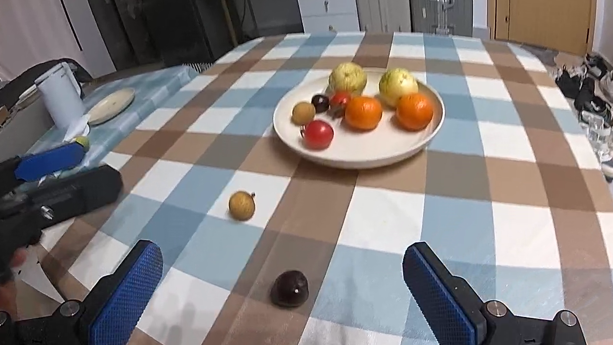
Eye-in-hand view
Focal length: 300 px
Query: Estimate depth: the cream plate near (385, 145). Write numbers in words.
Result: Thirty centimetres
Query: How much is the width of the red tomato near (318, 134)? Write numbers in words.
Result: Three centimetres
Query: What's the depth to the small brown fruit near (243, 202)? Write numbers in words.
Result: Twenty-six centimetres
Query: What depth does the camera see the red tomato near (318, 134) at? Write numbers in words.
Result: Thirty centimetres
